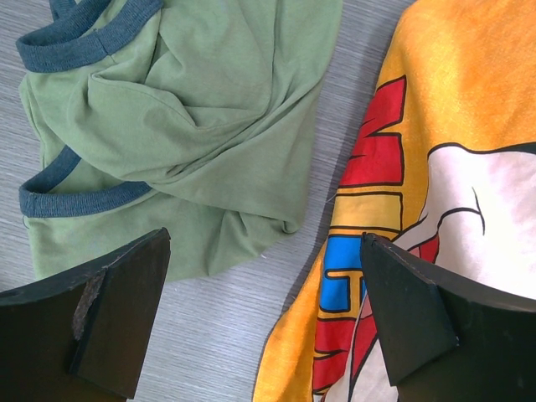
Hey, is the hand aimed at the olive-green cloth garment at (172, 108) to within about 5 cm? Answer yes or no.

No

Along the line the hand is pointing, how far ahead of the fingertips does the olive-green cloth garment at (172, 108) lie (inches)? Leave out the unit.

3.9

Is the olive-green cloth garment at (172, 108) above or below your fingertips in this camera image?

Above

